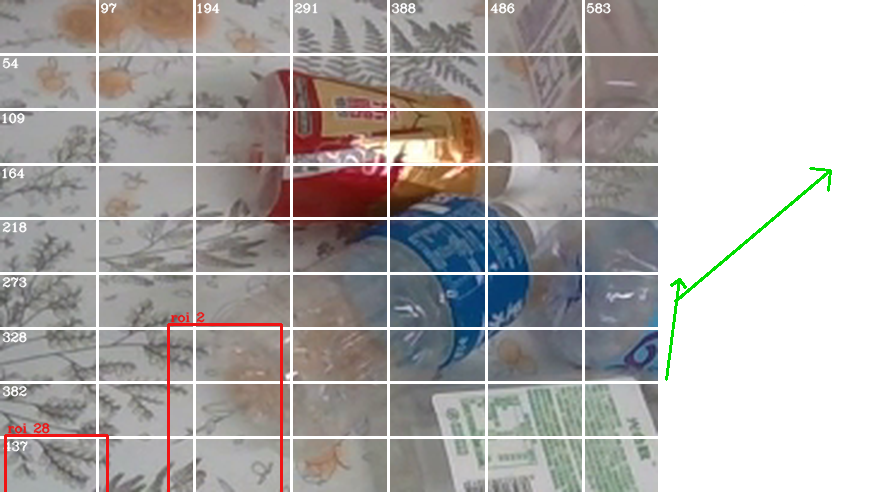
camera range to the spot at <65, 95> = 43.5 cm
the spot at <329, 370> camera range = 35.1 cm
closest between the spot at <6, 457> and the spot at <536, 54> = the spot at <6, 457>
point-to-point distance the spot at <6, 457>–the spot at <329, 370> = 12.1 cm
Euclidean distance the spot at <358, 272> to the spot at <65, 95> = 17.4 cm
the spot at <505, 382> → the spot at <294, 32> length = 22.7 cm
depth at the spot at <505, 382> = 36.8 cm
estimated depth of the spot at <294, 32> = 49.6 cm
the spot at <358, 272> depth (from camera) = 35.4 cm
